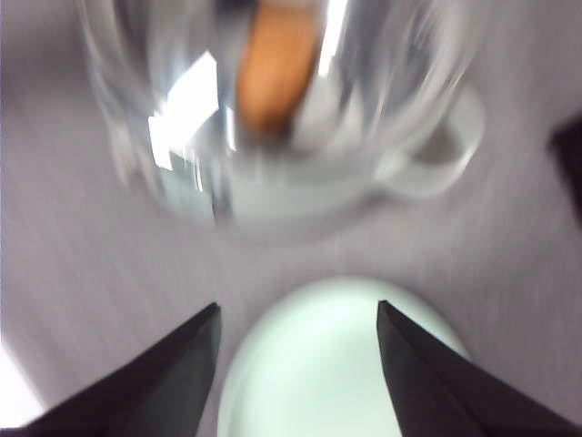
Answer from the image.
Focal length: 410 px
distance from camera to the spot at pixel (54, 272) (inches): 12.3
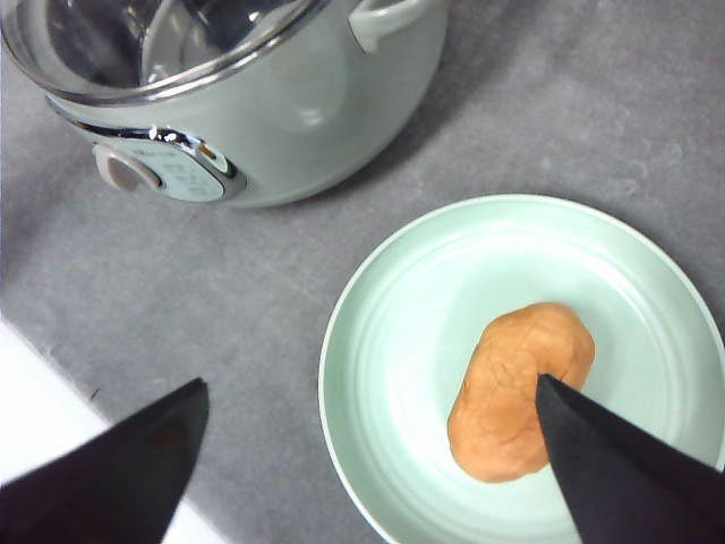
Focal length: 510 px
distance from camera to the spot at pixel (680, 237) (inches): 11.1
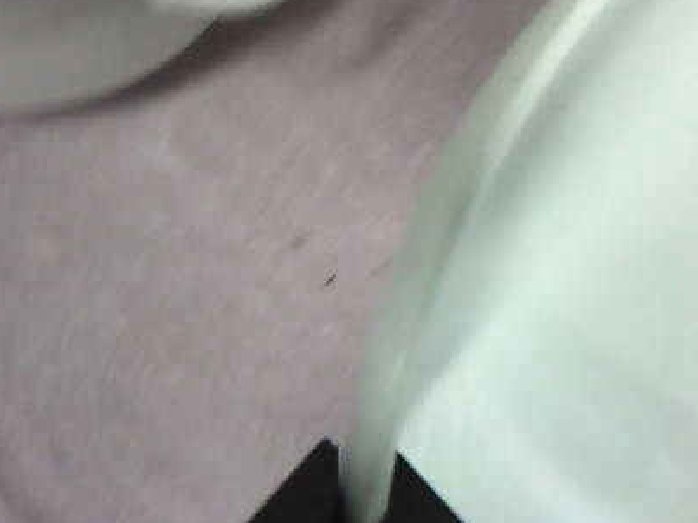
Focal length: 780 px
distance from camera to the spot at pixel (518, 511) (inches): 5.9
